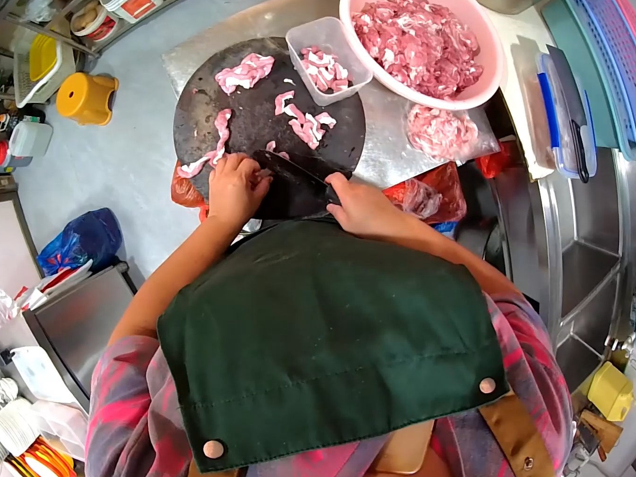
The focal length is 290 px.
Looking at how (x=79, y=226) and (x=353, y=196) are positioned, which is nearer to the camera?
(x=353, y=196)

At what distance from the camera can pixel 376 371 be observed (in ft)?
0.56

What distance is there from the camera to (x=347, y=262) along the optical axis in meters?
0.23

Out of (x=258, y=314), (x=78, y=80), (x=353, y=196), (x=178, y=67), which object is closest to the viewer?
(x=258, y=314)

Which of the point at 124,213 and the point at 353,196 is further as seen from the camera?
the point at 124,213

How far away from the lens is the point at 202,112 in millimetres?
466

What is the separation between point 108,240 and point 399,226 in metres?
1.36

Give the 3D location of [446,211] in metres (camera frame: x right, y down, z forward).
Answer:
(0.447, -0.094, 0.927)

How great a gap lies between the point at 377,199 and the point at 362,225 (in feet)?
0.13

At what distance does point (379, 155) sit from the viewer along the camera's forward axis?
21.38 inches

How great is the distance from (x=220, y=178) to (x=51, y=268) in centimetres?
126.2

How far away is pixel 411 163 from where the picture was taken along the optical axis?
548 mm

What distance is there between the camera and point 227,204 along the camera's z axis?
0.40 metres

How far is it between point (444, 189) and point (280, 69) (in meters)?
0.70

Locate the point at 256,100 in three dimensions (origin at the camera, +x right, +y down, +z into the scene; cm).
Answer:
(-10.3, -24.7, 46.7)

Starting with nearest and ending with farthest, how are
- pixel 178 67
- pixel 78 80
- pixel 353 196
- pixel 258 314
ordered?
pixel 258 314, pixel 353 196, pixel 178 67, pixel 78 80

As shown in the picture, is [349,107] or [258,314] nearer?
[258,314]

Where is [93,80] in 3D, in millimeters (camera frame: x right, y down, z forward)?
(-1048, -796, 928)

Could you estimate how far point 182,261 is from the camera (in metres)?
0.35

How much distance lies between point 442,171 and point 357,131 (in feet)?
1.79

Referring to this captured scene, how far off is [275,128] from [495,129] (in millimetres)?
986

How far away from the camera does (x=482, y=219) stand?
1.25m

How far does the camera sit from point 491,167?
0.71m
